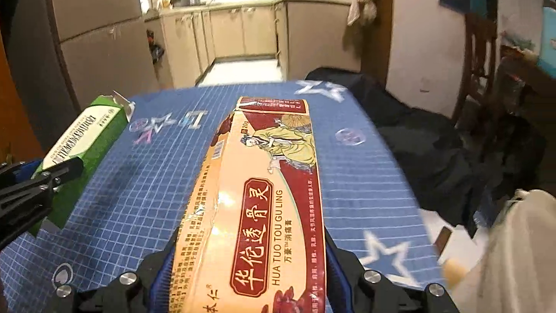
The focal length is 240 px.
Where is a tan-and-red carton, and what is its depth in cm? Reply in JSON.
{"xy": [247, 287], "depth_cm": 8.1}
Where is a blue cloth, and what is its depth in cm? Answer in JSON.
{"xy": [130, 207], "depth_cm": 25.4}
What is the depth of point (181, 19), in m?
1.543
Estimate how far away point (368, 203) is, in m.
0.232
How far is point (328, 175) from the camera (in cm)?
27.0
